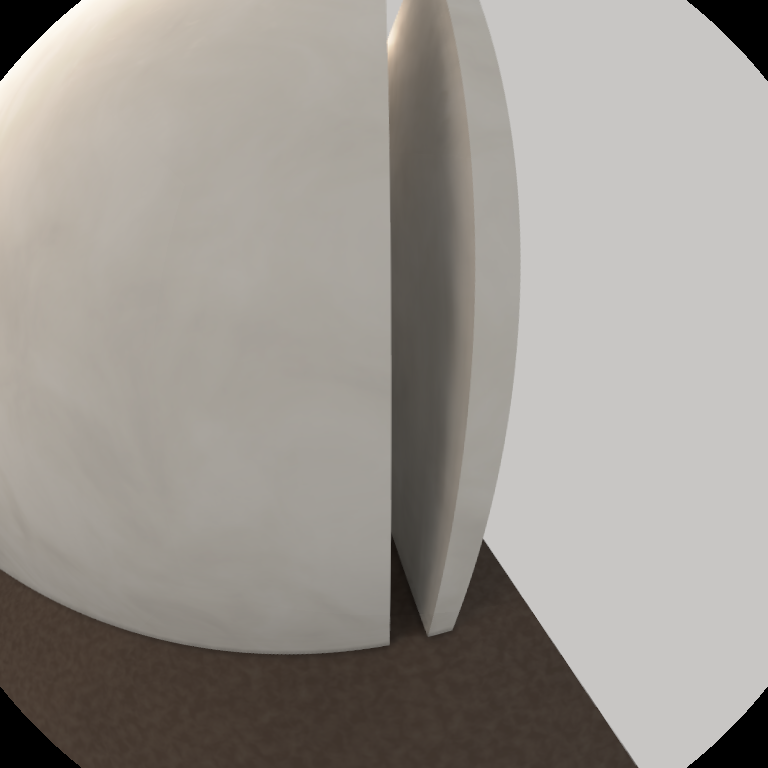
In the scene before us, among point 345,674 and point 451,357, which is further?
point 345,674

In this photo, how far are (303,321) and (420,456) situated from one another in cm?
57.6

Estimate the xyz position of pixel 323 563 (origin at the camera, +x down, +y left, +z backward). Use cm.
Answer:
(41.9, 14.1, -59.0)

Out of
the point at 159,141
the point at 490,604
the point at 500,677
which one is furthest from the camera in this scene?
the point at 490,604

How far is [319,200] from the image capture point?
38.5 centimetres

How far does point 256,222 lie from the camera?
1.230 feet

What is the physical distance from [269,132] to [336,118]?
11.2 cm

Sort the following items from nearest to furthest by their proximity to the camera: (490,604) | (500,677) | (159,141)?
(159,141), (500,677), (490,604)

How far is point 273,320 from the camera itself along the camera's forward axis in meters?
0.426

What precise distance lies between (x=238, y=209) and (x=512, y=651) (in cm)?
149.1

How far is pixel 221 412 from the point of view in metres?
0.448

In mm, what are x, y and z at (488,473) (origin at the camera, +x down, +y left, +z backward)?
(198, -231, -603)

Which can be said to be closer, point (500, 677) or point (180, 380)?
point (180, 380)

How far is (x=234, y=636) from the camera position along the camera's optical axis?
2.118ft

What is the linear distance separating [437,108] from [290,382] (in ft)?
2.305

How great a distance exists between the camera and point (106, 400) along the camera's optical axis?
0.387 metres

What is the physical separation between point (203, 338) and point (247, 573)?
0.559 m

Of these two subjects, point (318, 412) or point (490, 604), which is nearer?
point (318, 412)

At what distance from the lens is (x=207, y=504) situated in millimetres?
490

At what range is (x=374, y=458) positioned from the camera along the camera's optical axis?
531 mm

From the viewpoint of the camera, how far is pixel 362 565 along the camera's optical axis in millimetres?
615

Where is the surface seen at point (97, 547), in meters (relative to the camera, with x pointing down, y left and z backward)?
(0.469, 0.822, -0.459)

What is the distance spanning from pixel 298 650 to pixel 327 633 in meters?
0.197
